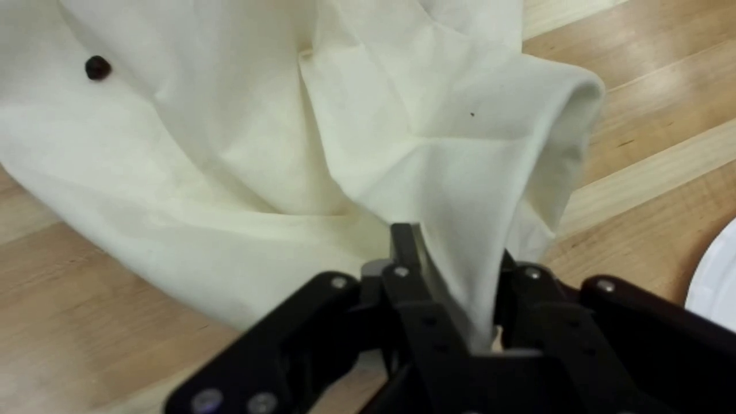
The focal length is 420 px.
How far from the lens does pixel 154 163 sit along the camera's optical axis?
0.819 feet

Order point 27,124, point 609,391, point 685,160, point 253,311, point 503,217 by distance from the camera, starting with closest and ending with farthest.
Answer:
point 609,391, point 503,217, point 253,311, point 27,124, point 685,160

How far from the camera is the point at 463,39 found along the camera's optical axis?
0.845 feet

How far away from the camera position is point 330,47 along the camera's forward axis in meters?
0.256

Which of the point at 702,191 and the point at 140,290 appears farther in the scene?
the point at 702,191

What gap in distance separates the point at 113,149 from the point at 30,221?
0.060 m

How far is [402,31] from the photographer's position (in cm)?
26.4

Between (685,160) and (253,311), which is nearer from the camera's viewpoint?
(253,311)

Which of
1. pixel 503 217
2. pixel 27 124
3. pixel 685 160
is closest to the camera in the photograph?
pixel 503 217

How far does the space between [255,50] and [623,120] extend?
0.249 metres

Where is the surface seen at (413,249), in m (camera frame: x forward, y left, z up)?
(0.143, -0.015, -0.014)

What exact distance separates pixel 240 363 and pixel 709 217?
33.7cm

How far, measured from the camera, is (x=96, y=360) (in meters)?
0.240

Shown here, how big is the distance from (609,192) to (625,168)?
0.021 m

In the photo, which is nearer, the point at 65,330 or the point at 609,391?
the point at 609,391

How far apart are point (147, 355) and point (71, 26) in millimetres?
192

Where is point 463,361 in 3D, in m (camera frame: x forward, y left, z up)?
(0.082, -0.018, -0.030)

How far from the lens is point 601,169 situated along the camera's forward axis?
28.7 centimetres

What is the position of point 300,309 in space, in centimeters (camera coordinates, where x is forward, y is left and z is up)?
(10.6, 1.7, -2.5)

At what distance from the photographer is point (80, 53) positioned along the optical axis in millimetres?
242

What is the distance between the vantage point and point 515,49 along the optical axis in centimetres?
27.7

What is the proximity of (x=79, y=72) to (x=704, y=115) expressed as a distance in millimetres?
408

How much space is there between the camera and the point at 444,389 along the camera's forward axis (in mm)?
73
